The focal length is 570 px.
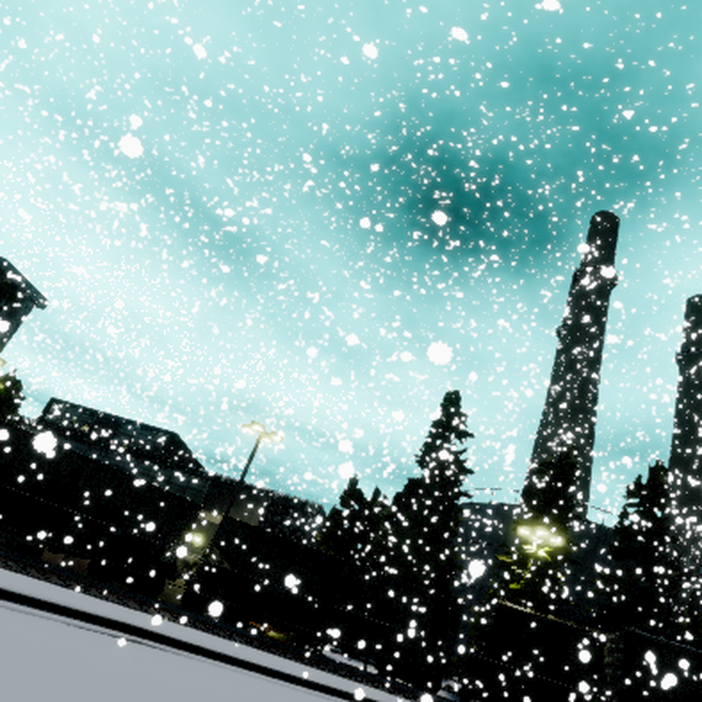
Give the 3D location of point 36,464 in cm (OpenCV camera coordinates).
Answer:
(-1200, 444, 2325)

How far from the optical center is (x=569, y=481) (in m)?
34.1

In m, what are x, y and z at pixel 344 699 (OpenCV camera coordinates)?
(-0.06, 8.67, 14.16)

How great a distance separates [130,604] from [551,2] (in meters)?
21.4

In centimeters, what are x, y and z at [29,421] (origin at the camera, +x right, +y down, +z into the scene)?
(-2161, 489, 4097)

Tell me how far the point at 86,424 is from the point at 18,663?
134 feet

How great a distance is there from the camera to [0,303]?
41.0 m

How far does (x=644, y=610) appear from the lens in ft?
101

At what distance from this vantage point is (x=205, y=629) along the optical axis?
20.5 meters

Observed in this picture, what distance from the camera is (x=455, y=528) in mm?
41394

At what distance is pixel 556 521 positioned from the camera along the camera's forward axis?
34.0 m

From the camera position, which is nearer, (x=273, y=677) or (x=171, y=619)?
(x=273, y=677)

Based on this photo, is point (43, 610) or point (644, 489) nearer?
point (43, 610)

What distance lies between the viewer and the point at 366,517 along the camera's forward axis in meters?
49.3

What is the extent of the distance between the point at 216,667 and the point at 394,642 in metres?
15.9

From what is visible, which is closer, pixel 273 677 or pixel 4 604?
pixel 4 604

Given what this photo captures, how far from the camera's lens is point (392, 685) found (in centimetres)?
2180

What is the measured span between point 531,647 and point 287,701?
19500 mm

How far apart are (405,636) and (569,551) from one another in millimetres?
12693

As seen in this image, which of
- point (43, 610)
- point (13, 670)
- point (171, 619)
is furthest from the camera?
point (171, 619)

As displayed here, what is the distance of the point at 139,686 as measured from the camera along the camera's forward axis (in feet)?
23.9

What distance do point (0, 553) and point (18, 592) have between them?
9461mm

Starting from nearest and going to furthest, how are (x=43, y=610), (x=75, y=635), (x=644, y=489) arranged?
(x=75, y=635) → (x=43, y=610) → (x=644, y=489)
